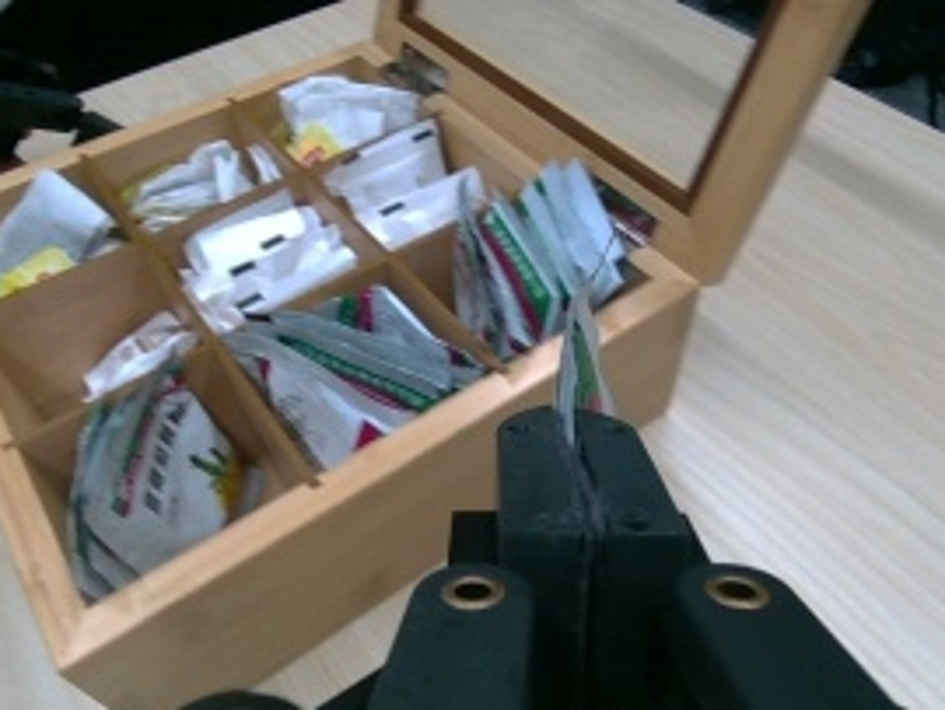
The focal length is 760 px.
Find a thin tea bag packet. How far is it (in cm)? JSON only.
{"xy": [341, 113], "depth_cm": 34.8}
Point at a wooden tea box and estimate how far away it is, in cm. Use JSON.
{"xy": [372, 508], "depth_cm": 23.2}
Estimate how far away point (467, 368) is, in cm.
24.4
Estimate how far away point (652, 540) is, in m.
0.077
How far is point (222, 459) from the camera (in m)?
0.269
